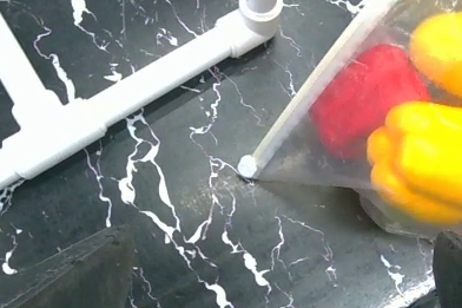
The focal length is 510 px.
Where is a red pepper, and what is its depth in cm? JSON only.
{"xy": [376, 83], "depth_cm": 29.9}
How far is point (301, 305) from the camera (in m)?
0.397
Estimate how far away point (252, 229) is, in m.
0.404
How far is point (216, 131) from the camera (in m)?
0.417
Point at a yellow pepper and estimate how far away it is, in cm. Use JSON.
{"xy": [439, 165], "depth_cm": 30.4}
